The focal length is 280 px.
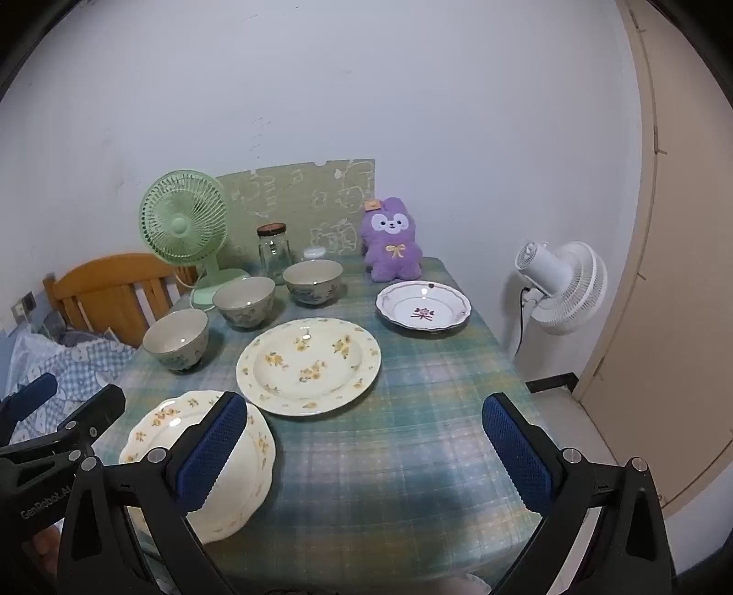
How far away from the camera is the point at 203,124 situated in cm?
53.8

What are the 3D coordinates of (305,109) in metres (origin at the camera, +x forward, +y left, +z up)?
(0.561, 0.148, 0.509)

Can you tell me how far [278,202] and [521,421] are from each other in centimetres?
75.0

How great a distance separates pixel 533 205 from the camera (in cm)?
71.8

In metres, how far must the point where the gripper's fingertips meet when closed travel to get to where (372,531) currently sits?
0.19

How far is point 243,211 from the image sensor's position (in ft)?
2.27

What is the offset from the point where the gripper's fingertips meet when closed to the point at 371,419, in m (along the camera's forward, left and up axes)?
(0.205, -0.007, -0.096)

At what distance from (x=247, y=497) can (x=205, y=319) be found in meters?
0.30

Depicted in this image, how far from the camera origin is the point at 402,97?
1.826ft

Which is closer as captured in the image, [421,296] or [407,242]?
[421,296]

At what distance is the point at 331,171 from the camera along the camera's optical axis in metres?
0.66

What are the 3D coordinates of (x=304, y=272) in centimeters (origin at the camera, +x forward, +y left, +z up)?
(59.6, 13.0, 8.8)

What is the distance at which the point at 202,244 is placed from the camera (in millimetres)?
506

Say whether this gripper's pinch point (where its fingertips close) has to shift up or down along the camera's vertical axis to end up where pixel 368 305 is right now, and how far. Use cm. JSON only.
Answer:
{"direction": "up", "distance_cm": 5.3}

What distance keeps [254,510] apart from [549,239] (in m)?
1.02

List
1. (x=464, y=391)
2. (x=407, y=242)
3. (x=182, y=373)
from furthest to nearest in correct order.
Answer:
(x=407, y=242) > (x=182, y=373) > (x=464, y=391)

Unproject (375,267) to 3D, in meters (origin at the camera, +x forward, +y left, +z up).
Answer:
(0.651, -0.026, 0.106)

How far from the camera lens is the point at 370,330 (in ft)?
1.63

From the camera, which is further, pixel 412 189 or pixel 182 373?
pixel 412 189

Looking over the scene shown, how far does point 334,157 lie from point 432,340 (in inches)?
20.14

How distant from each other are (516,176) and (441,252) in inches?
13.34

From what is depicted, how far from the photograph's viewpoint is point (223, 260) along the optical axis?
76.1cm

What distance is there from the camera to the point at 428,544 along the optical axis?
0.636ft

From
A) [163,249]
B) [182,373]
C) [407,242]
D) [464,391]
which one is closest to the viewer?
[464,391]

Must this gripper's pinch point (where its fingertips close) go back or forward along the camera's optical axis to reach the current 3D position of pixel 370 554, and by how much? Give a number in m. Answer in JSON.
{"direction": "forward", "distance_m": 0.060}

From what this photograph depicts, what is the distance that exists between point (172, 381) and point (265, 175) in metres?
0.55

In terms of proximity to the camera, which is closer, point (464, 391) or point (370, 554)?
point (370, 554)
